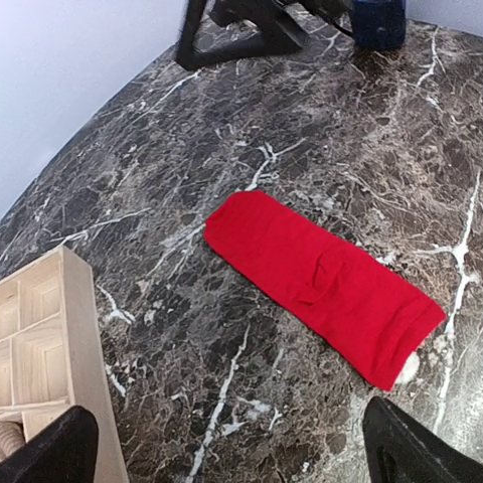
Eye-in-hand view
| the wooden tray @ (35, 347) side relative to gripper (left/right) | Left |
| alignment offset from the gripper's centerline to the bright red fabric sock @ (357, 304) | Right 4.1 inches and down 2.5 inches |
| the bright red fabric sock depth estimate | 10.0 inches |
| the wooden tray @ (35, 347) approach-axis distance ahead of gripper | 7.4 inches |
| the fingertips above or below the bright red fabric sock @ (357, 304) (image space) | Below |
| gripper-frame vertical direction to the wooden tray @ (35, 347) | Down |
